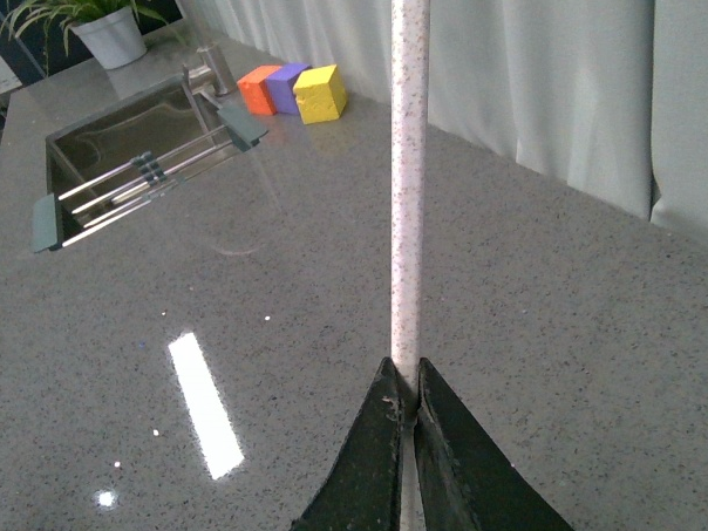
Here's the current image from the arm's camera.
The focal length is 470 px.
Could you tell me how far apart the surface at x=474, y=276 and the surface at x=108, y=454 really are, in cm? 34.4
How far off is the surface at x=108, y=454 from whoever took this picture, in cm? 38.1
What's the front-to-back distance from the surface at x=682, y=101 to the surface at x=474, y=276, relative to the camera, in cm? 10.3
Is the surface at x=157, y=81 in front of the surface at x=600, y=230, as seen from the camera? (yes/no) No
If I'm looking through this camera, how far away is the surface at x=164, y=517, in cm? 32.6
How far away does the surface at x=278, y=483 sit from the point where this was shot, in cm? 32.2
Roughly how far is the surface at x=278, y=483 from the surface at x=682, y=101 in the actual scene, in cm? 38.1
